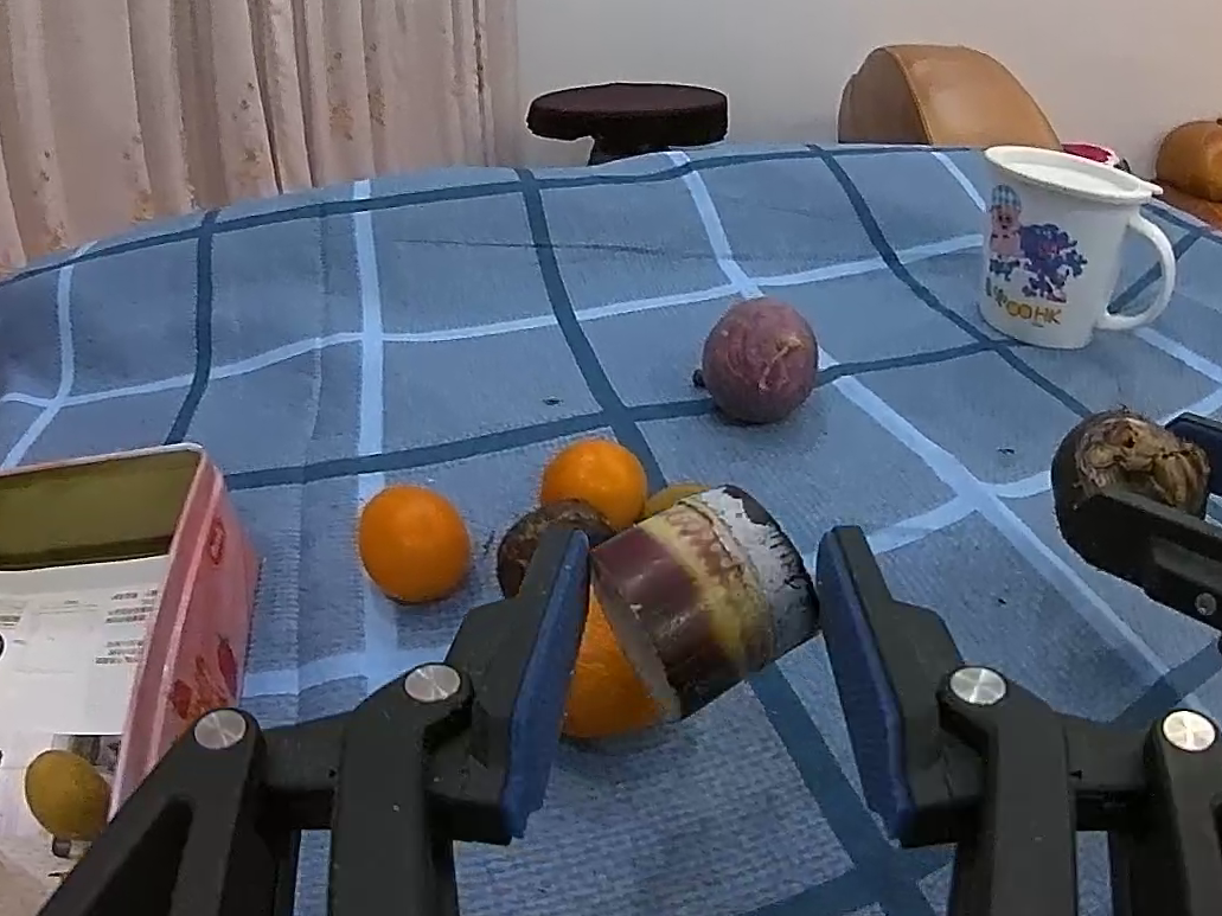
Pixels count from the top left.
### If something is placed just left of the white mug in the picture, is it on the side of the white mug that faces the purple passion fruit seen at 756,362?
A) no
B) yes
B) yes

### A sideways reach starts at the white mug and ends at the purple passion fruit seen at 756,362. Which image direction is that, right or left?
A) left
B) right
A) left

